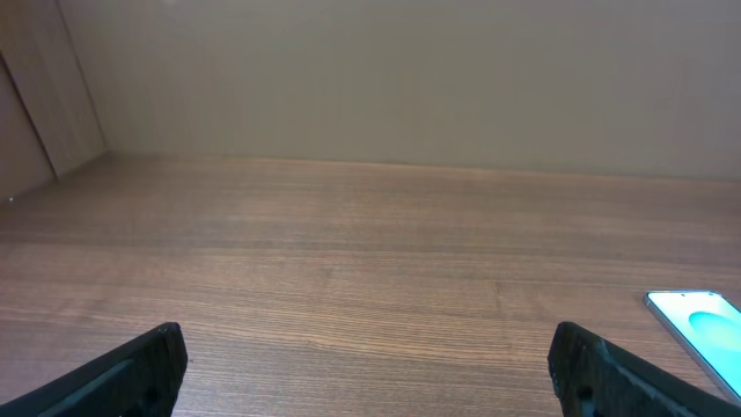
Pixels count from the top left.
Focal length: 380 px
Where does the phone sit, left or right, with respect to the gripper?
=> right
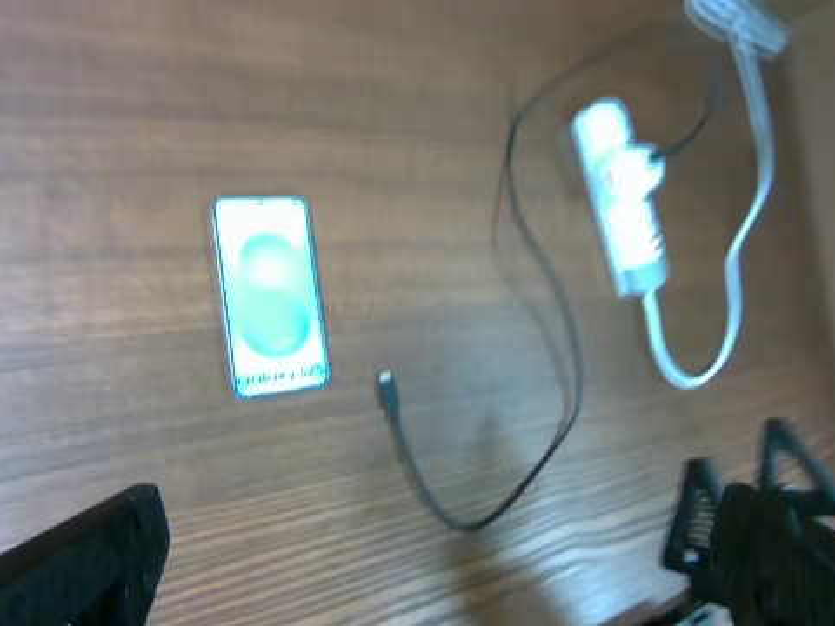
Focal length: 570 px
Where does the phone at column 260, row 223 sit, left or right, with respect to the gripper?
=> left
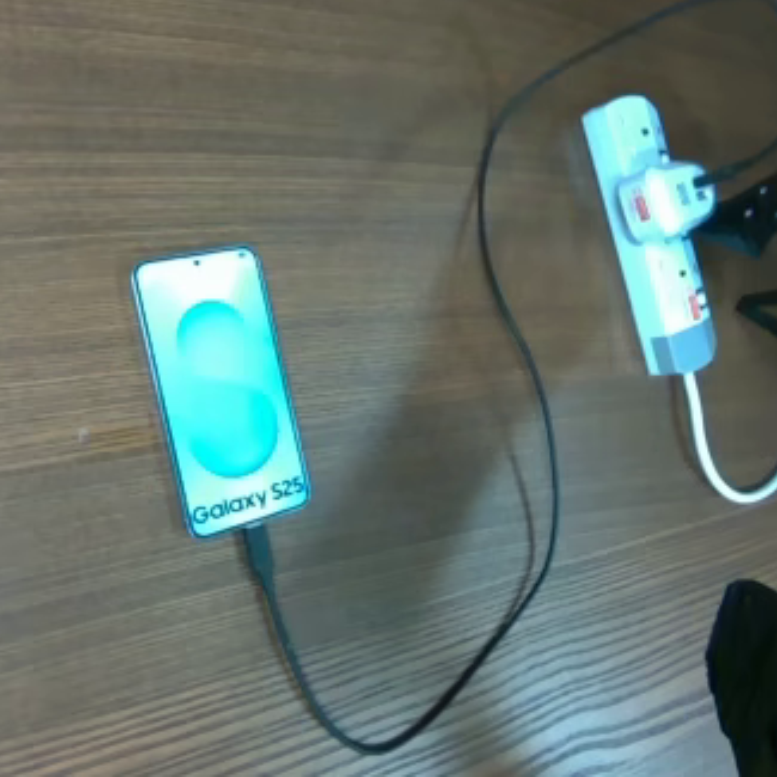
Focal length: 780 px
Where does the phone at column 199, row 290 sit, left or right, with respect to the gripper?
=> left
